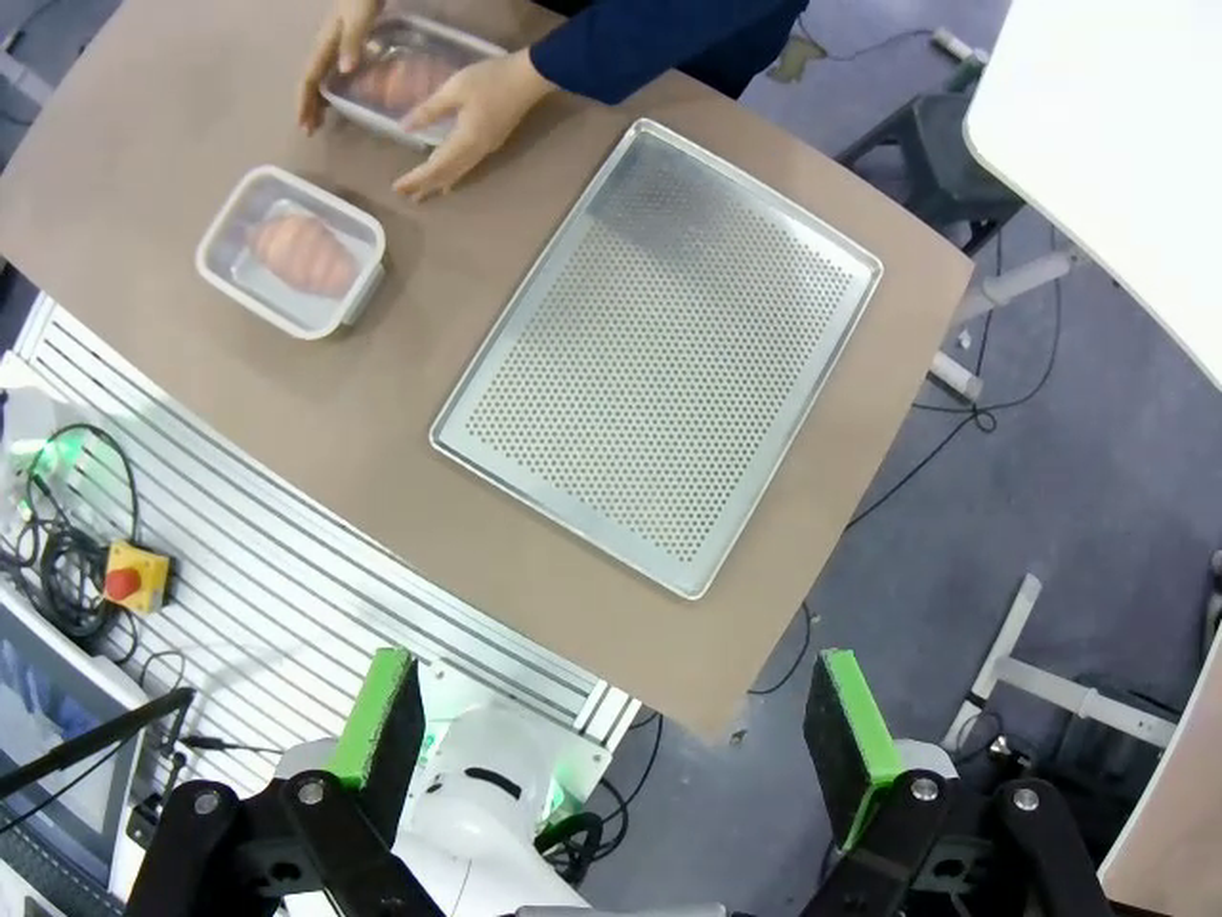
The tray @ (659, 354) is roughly 311 millimetres across.
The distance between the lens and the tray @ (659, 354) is 669 millimetres.
